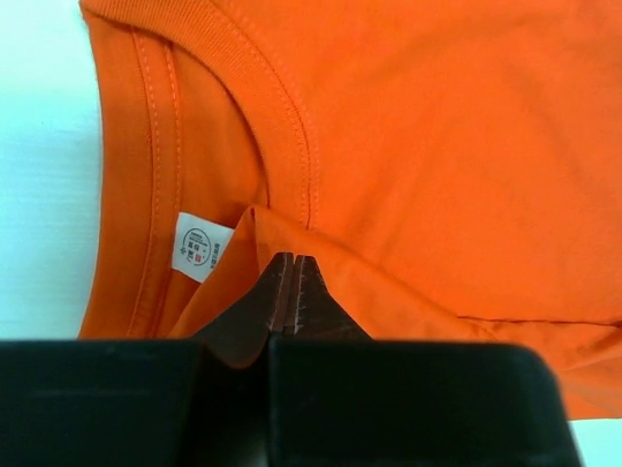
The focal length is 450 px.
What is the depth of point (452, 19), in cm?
18.9
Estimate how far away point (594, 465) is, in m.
0.352
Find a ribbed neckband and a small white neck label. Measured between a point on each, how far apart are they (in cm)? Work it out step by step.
Ribbed neckband: at (240, 72), depth ≈ 16.8 cm
Small white neck label: at (198, 247), depth ≈ 18.7 cm
Offset in the image plane ≈ 6.9 cm
Depth offset = 18.7 - 16.8 = 1.9 cm
Total distance = sqrt(offset in the image plane^2 + depth offset^2) = sqrt(6.9^2 + 1.9^2) = 7.2 cm
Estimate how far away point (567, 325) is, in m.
0.278
